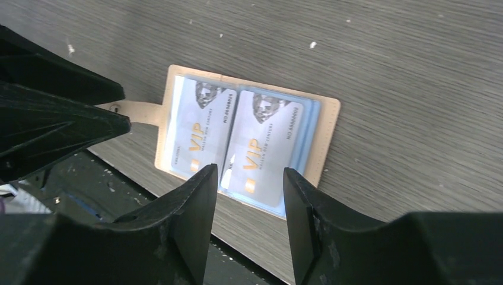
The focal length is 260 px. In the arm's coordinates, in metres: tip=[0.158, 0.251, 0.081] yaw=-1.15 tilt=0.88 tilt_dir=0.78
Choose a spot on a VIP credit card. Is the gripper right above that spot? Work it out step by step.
VIP credit card: at (203, 99)
Spot straight below the gripper: (279, 159)
Gap right in the picture ≈ -0.070 m
Gap up in the picture ≈ 0.050 m
Picture right, in the arm's axes = (cos(yaw), sin(yaw)) = (cos(-1.15), sin(-1.15)) = (0.408, -0.913)
Picture up, in the arm's axes = (-sin(yaw), cos(yaw)) = (0.913, 0.408)
Move = gap right × picture right + gap up × picture up = -0.070 × (0.408, -0.913) + 0.050 × (0.913, 0.408) = (0.017, 0.084) m
Goal = tip + move = (0.158, 0.251) + (0.017, 0.084) = (0.175, 0.335) m
Length of the move = √(0.017² + 0.084²) = 0.086 m
Lined up (within 0.02 m)? 0.086 ≥ 0.02, so no
